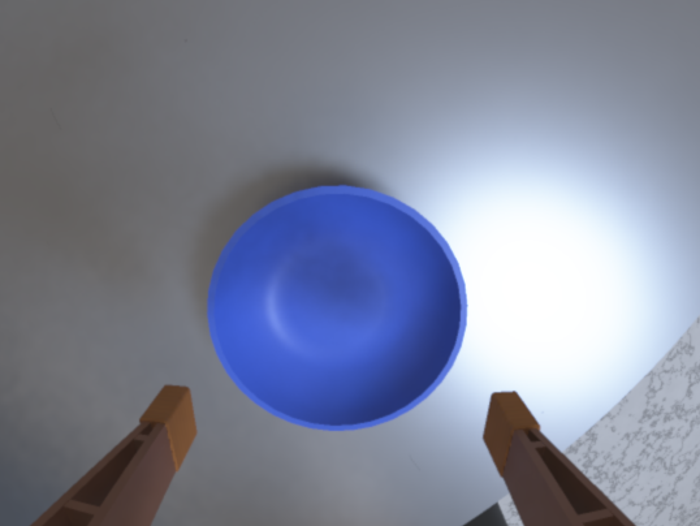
range the bowl seen at (337, 307) to the point at (575, 168): 13.4 centimetres
the bowl seen at (337, 307) depth (from camera): 19.3 centimetres
nearer of the point at (575, 168) and the point at (367, 516): the point at (575, 168)
